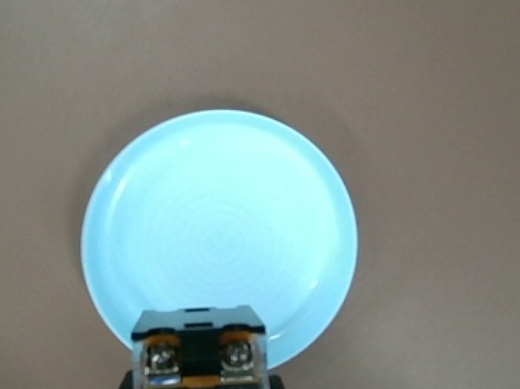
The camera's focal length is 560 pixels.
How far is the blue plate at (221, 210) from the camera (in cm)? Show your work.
Actual size ≈ 18.6 cm
Edges: (87, 214), (356, 252)
Apparent size = √((356 - 87)² + (252 - 214)²) = 272 px
Depth = focal length · actual size / apparent size = 560 · 18.6 / 272 = 38.3 cm
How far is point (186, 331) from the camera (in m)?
0.123
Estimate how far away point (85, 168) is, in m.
0.375
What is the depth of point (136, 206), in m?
0.377
